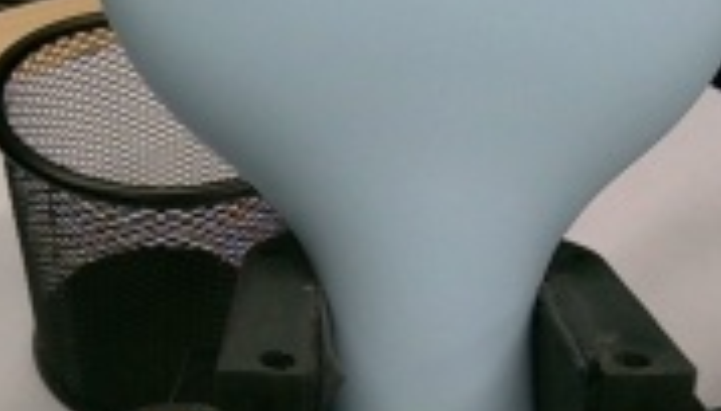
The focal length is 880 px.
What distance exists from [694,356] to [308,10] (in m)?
0.29

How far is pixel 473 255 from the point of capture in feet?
0.31

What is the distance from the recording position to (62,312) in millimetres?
241

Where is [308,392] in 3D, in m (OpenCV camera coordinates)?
(-0.005, 0.017, 0.080)

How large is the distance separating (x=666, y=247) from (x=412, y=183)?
1.054ft

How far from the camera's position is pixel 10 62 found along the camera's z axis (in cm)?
23.9

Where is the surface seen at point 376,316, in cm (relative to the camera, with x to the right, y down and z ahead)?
(0.2, 1.2, 9.5)

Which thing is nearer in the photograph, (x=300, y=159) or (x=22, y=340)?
(x=300, y=159)

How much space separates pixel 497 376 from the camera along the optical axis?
0.10 m

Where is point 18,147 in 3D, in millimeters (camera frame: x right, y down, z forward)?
(-82, -14, 212)

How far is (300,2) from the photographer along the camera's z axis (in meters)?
0.09

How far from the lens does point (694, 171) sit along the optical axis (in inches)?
17.34

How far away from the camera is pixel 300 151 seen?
0.10 metres

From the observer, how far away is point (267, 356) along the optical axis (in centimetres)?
8.3

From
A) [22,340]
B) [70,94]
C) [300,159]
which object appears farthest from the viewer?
[22,340]

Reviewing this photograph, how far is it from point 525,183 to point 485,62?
0.01 meters

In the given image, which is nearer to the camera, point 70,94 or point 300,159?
point 300,159

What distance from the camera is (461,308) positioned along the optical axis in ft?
0.31

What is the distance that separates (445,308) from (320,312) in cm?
1.4

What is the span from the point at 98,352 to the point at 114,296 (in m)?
0.03

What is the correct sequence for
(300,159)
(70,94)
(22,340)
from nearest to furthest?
(300,159) < (70,94) < (22,340)

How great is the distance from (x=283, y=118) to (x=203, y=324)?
0.16 metres
